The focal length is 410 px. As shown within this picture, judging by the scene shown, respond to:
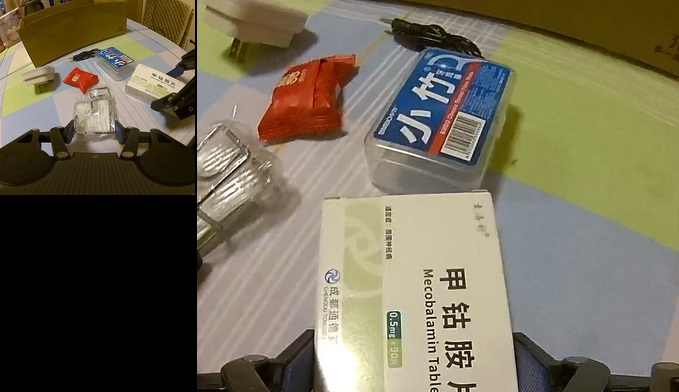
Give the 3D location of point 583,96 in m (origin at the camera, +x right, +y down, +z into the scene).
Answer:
(0.091, -0.062, 0.243)

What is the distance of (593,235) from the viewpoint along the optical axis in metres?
0.19

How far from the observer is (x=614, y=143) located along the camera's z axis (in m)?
0.22

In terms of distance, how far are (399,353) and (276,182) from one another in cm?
12.4

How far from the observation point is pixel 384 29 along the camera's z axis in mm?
275

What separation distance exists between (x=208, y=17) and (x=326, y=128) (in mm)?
126

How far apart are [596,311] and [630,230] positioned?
49 mm

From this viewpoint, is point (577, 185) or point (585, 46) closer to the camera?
point (577, 185)

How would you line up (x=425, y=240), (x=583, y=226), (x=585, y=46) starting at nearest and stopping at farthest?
1. (x=425, y=240)
2. (x=583, y=226)
3. (x=585, y=46)

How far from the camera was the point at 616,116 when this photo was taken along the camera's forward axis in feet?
0.77

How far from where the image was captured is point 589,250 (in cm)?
18.4

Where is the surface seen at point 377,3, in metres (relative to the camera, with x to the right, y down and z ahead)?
(-0.044, -0.149, 0.295)

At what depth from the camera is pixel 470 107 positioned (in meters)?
0.19

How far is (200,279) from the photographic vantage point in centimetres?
17.0

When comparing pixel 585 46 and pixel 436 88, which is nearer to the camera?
pixel 436 88

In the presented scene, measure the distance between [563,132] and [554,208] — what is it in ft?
0.17

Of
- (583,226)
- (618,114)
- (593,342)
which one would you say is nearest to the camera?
(593,342)

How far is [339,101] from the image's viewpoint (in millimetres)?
233

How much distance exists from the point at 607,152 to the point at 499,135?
0.202 ft

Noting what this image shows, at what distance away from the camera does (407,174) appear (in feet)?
0.61

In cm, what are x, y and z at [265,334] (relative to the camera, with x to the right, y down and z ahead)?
(-7.2, 5.7, 15.7)

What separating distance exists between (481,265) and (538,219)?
7.2cm

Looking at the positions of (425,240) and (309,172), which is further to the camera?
(309,172)
